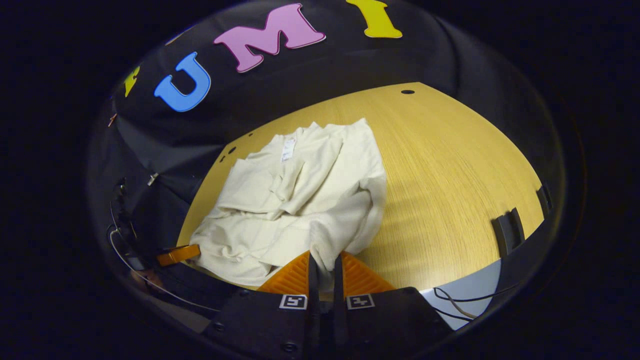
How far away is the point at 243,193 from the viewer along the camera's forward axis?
330 millimetres

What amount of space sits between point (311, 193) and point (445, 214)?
0.226 m

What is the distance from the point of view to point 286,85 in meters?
0.539

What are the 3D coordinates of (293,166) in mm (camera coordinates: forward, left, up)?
(326, 57, 42)

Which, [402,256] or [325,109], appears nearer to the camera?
[402,256]

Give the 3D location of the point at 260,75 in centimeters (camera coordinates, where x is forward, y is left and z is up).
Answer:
(46.4, 24.4, 49.5)

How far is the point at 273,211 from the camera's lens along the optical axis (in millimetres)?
288

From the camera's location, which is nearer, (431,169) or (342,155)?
(431,169)

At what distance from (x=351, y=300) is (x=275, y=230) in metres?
0.235

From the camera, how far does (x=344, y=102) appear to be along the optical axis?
570mm

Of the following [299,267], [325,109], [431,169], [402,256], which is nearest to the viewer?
[299,267]

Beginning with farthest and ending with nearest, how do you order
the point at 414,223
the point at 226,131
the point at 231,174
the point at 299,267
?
1. the point at 226,131
2. the point at 231,174
3. the point at 414,223
4. the point at 299,267

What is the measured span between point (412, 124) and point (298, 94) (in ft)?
1.654

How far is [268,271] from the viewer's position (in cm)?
20.4

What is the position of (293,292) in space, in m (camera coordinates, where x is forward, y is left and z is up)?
(0.076, 0.017, -0.075)

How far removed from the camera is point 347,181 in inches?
11.30

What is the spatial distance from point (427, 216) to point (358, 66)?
0.667m

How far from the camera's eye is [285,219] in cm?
28.0

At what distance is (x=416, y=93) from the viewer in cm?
44.2

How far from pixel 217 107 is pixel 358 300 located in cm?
85.5

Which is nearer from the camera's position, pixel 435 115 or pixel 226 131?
pixel 435 115

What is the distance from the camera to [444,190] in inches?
7.94

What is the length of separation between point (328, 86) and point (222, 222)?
2.271 ft
